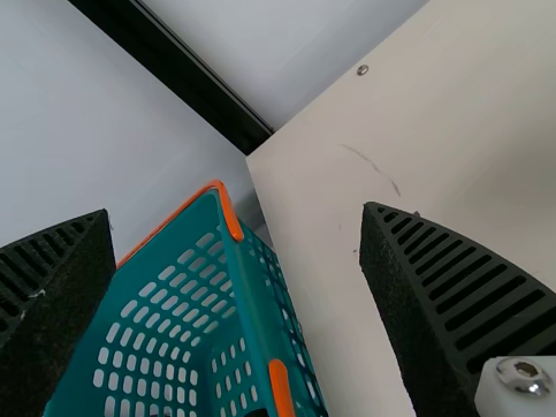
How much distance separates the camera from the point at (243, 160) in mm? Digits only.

602

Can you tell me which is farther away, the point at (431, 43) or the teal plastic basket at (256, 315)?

point at (431, 43)

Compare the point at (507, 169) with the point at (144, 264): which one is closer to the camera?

point at (507, 169)

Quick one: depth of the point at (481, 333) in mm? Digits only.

83

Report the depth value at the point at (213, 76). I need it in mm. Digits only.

490

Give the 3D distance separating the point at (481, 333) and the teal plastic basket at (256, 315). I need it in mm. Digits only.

241

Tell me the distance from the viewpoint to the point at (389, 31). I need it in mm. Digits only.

526

